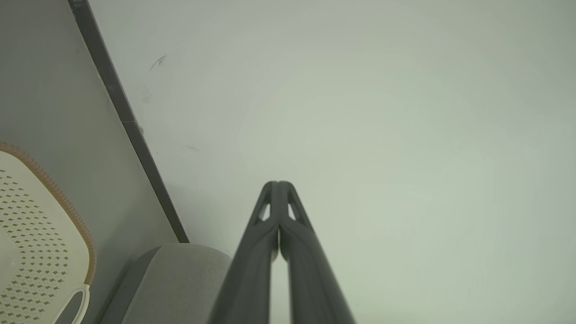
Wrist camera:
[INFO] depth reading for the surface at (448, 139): 20.2 in
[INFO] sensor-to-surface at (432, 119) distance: 19.6 in
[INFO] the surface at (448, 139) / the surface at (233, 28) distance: 19.2 in
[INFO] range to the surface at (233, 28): 18.1 in
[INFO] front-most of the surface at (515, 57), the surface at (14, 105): the surface at (14, 105)
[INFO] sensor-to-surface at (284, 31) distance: 17.9 in
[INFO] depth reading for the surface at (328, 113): 20.1 in
